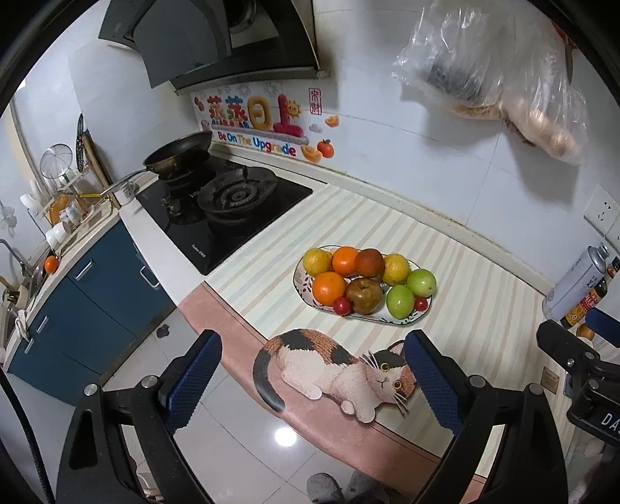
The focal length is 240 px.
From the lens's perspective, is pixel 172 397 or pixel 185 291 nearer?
pixel 172 397

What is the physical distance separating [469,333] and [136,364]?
1.671m

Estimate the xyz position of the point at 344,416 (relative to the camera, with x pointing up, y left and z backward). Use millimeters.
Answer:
(-246, -53, -324)

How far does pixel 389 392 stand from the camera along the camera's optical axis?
1.121ft

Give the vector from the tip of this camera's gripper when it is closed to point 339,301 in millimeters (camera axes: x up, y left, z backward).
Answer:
(-29, -48, -270)

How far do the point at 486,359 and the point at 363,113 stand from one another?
0.619 m

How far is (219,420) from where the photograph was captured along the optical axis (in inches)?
36.98

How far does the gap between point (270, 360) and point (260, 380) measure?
0.132ft

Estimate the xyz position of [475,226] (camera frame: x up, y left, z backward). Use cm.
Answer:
(9.4, -41.2, -48.9)

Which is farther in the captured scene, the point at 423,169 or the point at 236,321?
the point at 423,169

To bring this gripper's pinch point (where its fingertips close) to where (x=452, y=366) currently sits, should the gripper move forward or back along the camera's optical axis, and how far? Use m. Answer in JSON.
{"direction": "back", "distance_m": 0.053}

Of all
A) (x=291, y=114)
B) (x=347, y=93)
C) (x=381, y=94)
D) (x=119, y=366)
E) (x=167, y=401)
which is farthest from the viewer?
(x=119, y=366)

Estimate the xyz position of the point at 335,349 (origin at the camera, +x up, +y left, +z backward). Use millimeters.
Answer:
(-153, -42, -400)

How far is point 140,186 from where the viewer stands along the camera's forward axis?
897 millimetres

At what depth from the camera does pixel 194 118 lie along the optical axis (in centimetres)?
95.7

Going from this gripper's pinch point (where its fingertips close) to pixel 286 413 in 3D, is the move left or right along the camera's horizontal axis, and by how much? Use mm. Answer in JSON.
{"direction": "left", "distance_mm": 40}

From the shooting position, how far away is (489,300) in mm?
426

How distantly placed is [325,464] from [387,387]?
842 millimetres

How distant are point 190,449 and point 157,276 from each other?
3.238 ft

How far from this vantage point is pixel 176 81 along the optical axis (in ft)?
2.239

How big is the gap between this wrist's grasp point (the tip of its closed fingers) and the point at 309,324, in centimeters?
31.5

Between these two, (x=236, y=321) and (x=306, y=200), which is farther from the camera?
(x=306, y=200)

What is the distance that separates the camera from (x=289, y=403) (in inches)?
13.52

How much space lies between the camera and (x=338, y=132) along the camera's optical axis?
581 millimetres

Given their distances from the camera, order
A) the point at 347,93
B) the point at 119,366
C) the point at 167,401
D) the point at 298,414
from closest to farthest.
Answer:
the point at 167,401 < the point at 298,414 < the point at 347,93 < the point at 119,366

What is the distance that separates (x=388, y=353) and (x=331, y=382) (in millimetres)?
113

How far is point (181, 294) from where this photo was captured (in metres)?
0.495
